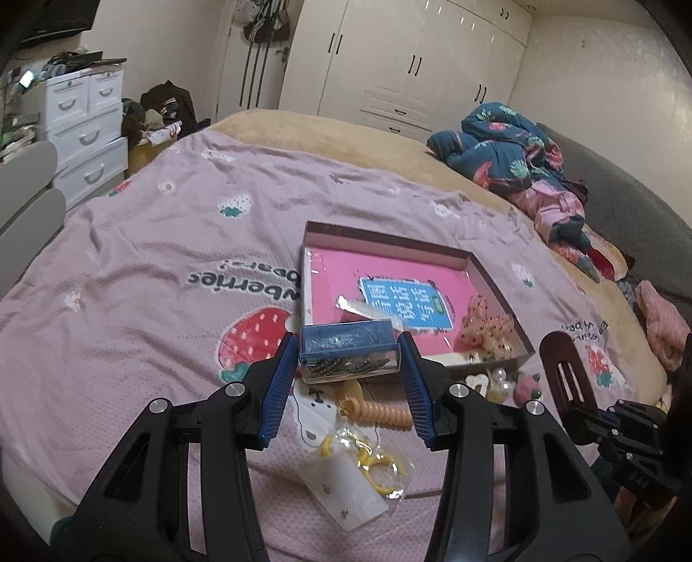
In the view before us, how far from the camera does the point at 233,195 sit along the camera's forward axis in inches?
16.85

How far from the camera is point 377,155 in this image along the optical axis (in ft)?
3.206

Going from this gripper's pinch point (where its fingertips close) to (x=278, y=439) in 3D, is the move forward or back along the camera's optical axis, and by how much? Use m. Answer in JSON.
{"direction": "forward", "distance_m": 0.049}

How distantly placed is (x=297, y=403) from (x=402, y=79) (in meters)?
2.828

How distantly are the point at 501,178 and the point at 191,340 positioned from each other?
1337mm

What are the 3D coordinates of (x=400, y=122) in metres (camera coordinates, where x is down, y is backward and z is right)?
(-1.577, -2.375, 0.567)

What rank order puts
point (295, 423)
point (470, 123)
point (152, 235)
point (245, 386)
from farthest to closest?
1. point (470, 123)
2. point (152, 235)
3. point (295, 423)
4. point (245, 386)

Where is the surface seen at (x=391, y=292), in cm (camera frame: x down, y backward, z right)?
(2.3, -35.6, 6.2)

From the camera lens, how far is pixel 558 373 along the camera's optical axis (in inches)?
5.65

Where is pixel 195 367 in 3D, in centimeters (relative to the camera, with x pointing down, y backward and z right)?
(8.2, -20.1, -13.4)

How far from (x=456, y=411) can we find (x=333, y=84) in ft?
9.074

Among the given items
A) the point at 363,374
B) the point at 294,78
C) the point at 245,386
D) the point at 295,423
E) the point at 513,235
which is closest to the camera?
the point at 245,386

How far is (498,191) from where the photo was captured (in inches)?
43.57

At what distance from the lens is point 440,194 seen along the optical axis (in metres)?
0.680

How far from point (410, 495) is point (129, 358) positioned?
280mm

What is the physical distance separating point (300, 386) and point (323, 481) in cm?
9.3

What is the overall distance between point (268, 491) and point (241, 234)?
31.8cm

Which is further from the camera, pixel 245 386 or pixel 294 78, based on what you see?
pixel 294 78

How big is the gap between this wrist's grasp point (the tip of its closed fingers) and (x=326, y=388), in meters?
0.123

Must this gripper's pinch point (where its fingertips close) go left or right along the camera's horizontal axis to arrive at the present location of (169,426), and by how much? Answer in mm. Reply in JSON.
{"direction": "left", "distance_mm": 53}

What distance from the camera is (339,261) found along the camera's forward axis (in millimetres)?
382

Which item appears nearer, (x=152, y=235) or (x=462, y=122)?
(x=152, y=235)

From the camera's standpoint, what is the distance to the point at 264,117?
1.129 m

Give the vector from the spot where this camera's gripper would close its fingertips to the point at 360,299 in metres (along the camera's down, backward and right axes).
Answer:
(-0.005, -0.199, 0.019)

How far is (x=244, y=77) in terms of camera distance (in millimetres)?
2341

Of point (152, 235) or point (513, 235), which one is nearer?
point (152, 235)

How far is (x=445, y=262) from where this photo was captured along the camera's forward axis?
45.0cm
